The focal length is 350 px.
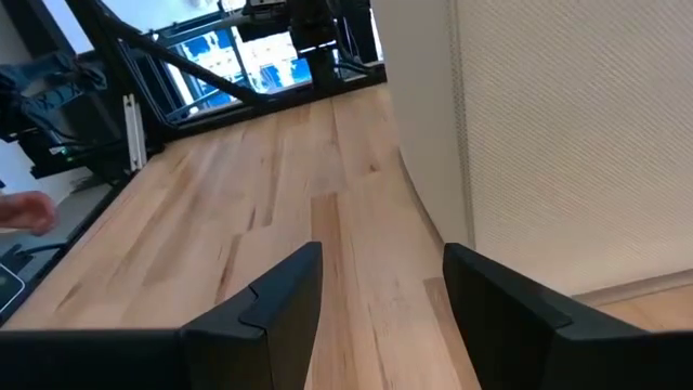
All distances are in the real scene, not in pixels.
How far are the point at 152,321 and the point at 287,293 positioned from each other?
0.282 metres

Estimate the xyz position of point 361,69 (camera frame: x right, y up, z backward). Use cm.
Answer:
(2.0, 25.2, -69.7)

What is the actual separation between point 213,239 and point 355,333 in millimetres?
208

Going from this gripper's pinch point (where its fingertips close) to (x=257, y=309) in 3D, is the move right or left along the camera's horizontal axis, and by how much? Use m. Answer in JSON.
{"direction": "left", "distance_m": 0.028}

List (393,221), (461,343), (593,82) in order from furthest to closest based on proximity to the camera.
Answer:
(393,221) > (461,343) > (593,82)

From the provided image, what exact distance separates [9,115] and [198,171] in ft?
1.291

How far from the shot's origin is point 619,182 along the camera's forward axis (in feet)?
0.558

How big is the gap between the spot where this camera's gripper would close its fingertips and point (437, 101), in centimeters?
10.2

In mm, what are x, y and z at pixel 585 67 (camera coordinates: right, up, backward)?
(95, 53, -142)

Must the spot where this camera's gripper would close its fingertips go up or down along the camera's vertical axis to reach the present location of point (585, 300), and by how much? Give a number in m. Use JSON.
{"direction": "down", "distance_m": 0.045}

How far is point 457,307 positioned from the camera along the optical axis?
0.312 ft

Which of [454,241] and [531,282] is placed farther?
[454,241]

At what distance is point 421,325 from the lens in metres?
0.228

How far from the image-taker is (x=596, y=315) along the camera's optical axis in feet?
0.204

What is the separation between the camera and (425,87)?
0.648ft

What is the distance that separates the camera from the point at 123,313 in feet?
1.013

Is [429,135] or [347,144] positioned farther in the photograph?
[347,144]

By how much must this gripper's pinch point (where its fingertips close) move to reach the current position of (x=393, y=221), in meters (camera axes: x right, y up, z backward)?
(0.029, -0.004, -0.216)

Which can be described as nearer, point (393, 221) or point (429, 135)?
point (429, 135)

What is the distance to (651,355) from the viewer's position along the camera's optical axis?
0.041 metres

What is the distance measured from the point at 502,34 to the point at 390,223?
210 millimetres

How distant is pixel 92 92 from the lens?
736mm

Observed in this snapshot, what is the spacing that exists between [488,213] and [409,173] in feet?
0.612

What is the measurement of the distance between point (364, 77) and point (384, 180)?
368 millimetres

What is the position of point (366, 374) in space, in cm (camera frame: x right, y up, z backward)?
(0.9, -10.6, -21.0)

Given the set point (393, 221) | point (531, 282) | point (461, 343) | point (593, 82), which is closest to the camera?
point (531, 282)

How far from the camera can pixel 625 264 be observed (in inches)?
7.78
